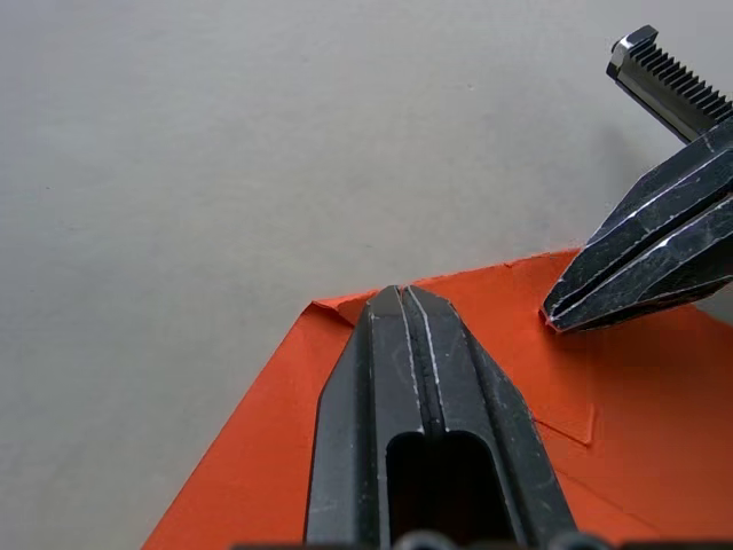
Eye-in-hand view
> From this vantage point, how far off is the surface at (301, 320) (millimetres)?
103 mm
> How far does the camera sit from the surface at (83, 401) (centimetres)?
8.9 cm
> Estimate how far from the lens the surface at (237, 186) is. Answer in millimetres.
124 mm
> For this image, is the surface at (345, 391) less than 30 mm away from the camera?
no
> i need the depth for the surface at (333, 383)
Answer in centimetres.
6.7 cm
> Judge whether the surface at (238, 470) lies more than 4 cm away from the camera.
yes
